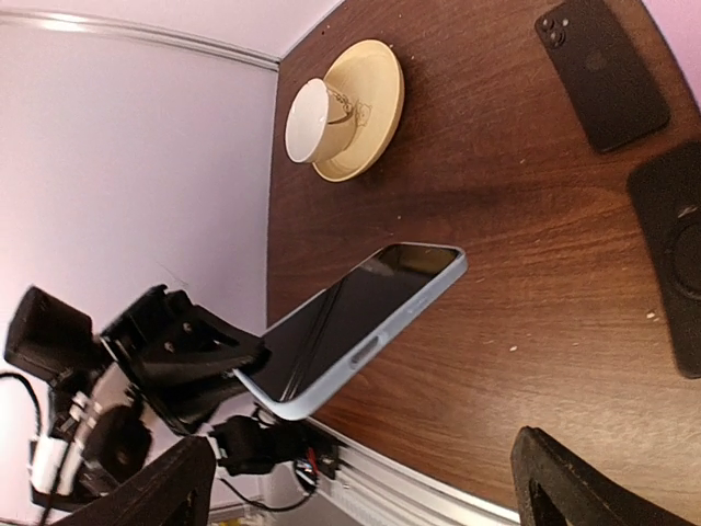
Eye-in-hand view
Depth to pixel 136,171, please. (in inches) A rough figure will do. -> 24 inches
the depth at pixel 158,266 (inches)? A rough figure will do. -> 25 inches
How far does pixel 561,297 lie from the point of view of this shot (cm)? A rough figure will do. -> 26 centimetres
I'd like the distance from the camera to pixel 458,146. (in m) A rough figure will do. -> 0.35 metres
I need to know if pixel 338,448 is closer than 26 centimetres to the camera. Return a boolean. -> False
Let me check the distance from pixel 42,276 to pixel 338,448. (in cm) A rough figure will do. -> 58 centimetres
